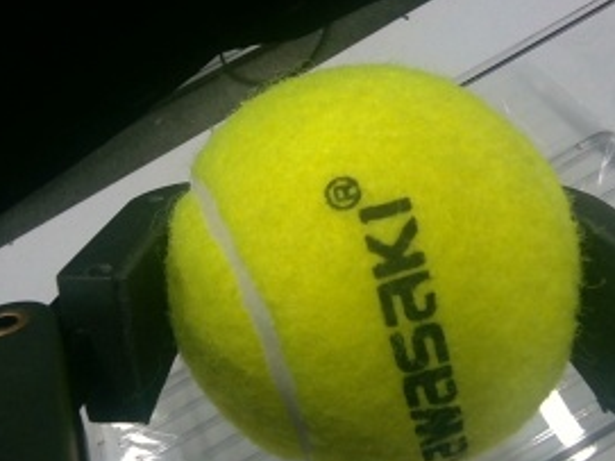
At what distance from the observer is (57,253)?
263 millimetres

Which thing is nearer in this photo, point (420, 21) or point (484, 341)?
point (484, 341)

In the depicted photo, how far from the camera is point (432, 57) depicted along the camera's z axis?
0.871ft

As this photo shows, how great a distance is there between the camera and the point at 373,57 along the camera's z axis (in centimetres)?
27.5

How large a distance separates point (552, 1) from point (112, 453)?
31.0 cm

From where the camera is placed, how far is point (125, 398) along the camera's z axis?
7.4 cm

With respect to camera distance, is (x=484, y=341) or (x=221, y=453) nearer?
(x=484, y=341)

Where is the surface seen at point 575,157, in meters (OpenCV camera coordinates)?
(0.113, -0.031, 0.203)

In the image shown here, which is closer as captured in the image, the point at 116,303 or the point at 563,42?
the point at 116,303

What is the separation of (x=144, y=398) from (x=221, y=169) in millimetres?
39

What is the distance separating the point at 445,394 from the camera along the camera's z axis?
0.172 ft

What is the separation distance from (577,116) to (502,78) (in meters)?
0.069

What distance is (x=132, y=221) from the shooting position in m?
0.084

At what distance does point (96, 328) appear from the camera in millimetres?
70

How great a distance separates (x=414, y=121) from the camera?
53mm

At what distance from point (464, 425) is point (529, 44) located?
0.137 metres

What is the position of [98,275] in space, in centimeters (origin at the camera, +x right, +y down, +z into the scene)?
(-2.9, 0.6, 6.9)
